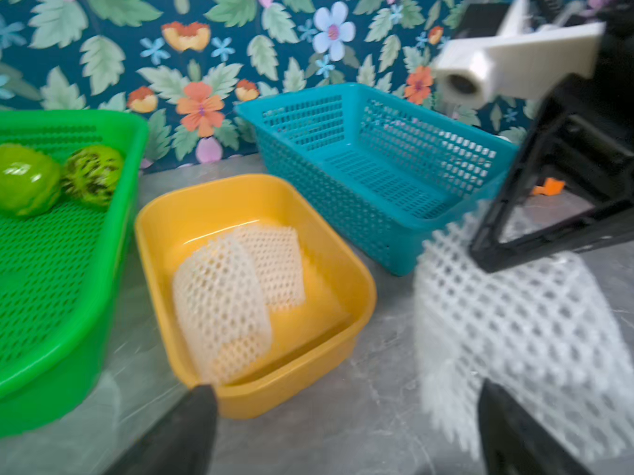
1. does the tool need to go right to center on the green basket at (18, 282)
No.
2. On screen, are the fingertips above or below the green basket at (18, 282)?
Below.
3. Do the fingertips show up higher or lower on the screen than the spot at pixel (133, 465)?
Higher.
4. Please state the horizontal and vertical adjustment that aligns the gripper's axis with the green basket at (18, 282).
Left by 33.2 centimeters; down by 10.4 centimeters.
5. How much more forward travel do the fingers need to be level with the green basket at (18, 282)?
19.1 centimeters.
